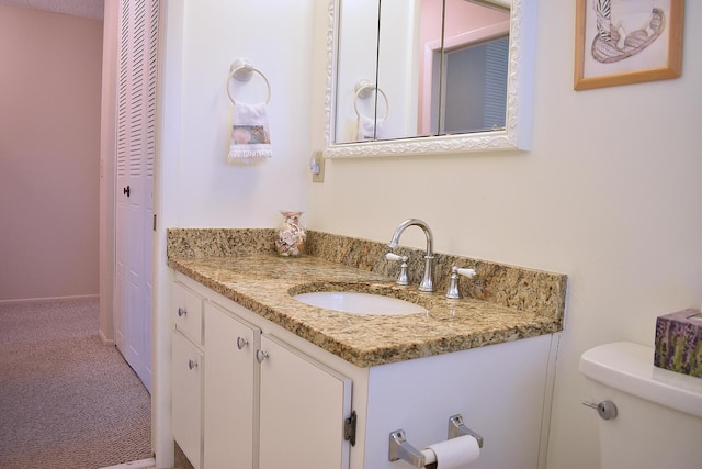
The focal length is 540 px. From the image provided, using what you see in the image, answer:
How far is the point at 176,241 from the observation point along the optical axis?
1.91 metres

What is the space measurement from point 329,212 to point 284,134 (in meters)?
0.36

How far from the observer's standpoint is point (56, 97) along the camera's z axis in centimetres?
442

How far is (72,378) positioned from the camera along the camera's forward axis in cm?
280

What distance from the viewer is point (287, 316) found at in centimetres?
114

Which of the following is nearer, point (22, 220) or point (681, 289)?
point (681, 289)

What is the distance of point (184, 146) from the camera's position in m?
1.91

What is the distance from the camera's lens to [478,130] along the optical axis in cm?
140

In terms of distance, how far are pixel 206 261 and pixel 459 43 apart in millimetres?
1066

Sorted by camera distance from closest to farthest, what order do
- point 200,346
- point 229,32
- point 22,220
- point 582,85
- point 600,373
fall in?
1. point 600,373
2. point 582,85
3. point 200,346
4. point 229,32
5. point 22,220

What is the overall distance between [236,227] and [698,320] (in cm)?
153

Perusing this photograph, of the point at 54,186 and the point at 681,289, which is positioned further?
the point at 54,186

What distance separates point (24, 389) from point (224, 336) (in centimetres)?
175

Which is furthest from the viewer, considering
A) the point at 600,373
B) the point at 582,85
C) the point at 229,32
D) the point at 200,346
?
the point at 229,32

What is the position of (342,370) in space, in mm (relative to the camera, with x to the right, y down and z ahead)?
(-15, 251, 1002)

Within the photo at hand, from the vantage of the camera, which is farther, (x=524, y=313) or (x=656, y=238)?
(x=524, y=313)

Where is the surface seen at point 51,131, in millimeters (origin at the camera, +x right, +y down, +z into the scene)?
(-2449, -842, 4430)

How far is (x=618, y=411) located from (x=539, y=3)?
0.91 meters

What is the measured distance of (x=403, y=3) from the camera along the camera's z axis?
5.46 ft

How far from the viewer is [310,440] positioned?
1064mm

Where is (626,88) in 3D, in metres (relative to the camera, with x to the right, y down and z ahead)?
(0.56, -0.29, 1.09)

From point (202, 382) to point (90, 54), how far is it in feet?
12.7

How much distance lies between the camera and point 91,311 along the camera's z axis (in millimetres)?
4242
